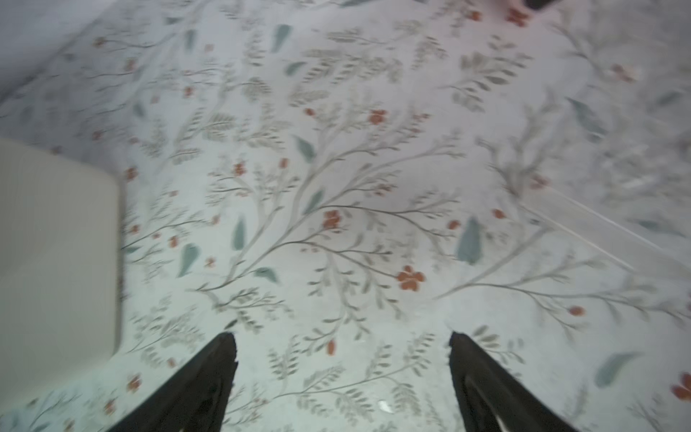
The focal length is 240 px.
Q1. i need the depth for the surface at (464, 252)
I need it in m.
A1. 0.175 m

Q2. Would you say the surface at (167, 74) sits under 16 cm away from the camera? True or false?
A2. false

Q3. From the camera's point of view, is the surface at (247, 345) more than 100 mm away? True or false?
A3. true

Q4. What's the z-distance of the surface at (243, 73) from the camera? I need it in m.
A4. 0.250 m

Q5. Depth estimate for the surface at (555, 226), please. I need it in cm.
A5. 16.3 cm

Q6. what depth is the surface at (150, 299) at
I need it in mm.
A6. 240 mm

